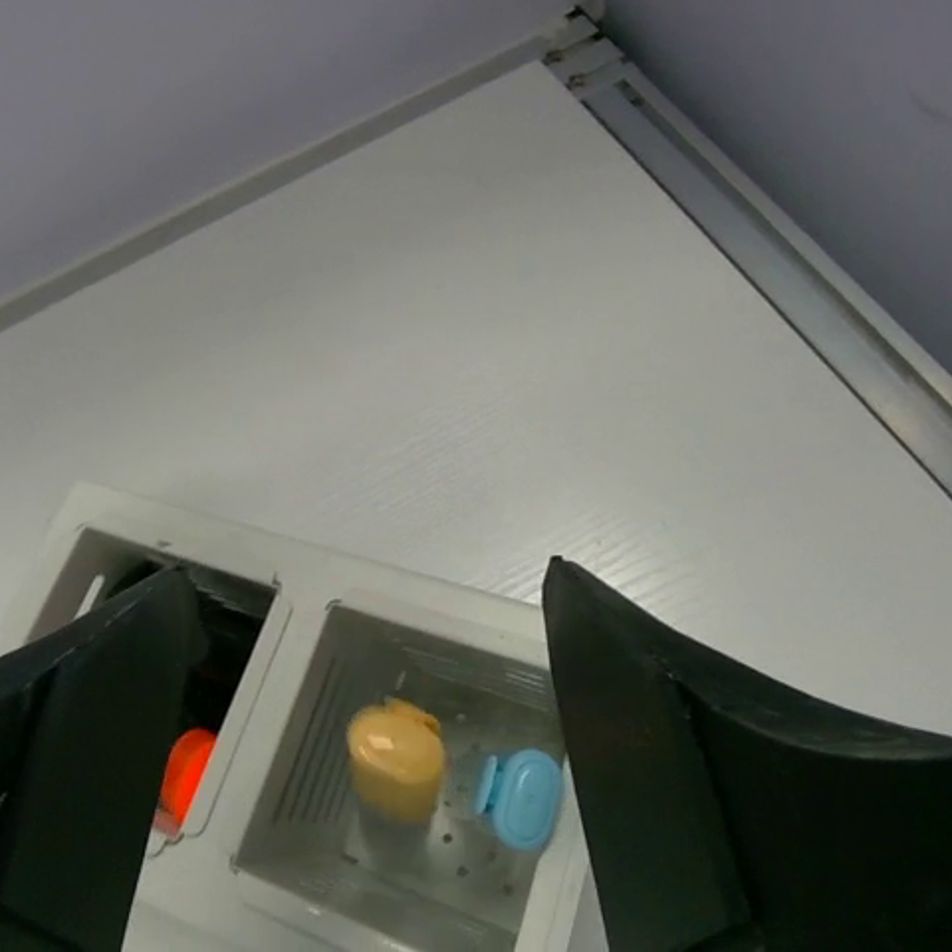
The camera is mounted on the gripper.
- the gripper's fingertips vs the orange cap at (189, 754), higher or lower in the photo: higher
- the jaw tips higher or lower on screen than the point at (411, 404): lower
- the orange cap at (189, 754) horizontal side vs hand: left
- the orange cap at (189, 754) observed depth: 9 in
